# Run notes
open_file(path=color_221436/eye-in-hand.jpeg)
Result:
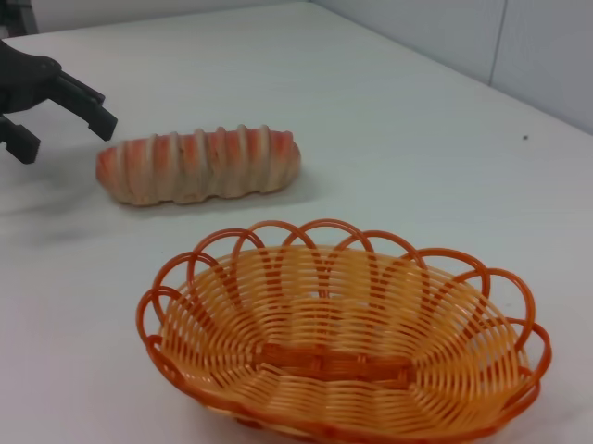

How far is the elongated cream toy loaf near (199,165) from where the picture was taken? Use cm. about 38.8 centimetres
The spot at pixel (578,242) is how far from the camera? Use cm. about 36.6 centimetres
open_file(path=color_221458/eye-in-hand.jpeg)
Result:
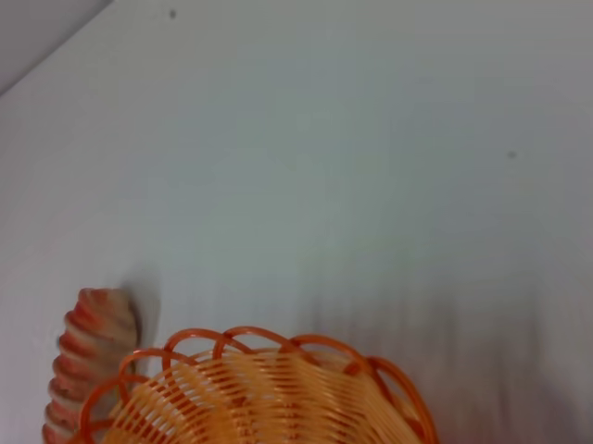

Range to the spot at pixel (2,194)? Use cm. about 64.2 centimetres
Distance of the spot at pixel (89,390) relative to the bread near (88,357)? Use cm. about 2.1 centimetres
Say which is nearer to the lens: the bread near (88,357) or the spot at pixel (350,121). the spot at pixel (350,121)
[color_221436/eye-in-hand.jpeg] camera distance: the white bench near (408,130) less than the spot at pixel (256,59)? yes
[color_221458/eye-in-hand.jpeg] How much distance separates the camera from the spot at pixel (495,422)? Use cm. about 20.4 centimetres
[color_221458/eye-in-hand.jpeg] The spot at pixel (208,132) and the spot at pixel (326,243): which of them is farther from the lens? the spot at pixel (208,132)
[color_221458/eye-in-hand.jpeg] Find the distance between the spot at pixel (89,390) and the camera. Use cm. about 36.0 centimetres
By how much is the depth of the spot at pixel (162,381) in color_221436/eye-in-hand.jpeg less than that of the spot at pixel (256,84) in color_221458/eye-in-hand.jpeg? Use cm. 6.1 centimetres
